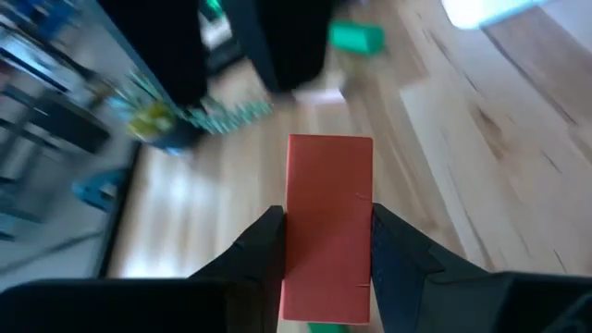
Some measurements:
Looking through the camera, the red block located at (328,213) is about 10 cm away.
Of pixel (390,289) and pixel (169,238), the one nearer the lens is pixel (390,289).
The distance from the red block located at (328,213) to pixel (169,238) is 33 cm.
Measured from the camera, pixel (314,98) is 35 cm away.
